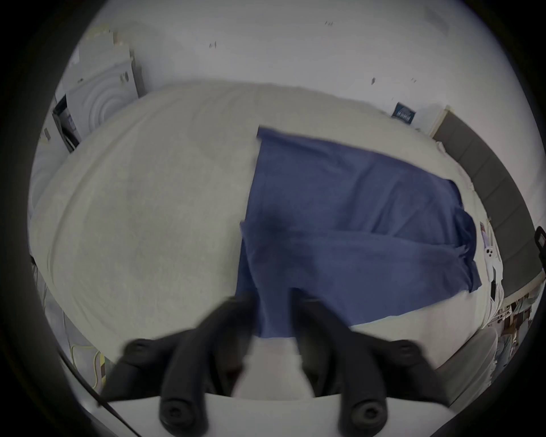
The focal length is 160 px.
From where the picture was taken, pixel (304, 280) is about 166 millimeters away.
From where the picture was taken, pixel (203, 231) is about 187 millimeters away.
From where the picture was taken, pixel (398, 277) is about 174 millimeters away.
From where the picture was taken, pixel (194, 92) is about 507 millimeters away.
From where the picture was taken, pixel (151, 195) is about 206 millimeters away.
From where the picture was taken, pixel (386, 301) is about 157 millimeters away.
